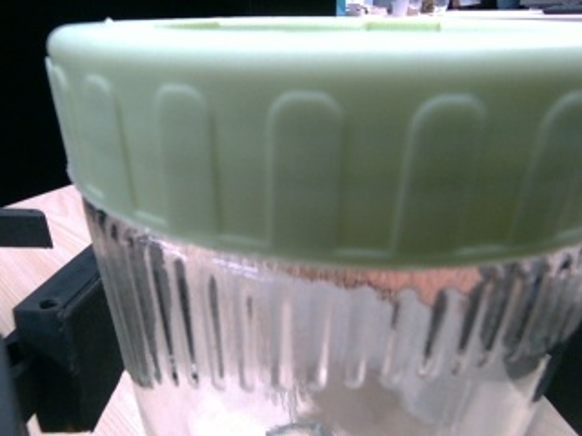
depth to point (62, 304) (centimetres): 6.2
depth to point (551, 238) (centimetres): 4.6
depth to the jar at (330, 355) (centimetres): 4.9
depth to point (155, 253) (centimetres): 4.8
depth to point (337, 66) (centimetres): 3.4
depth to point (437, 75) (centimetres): 3.4
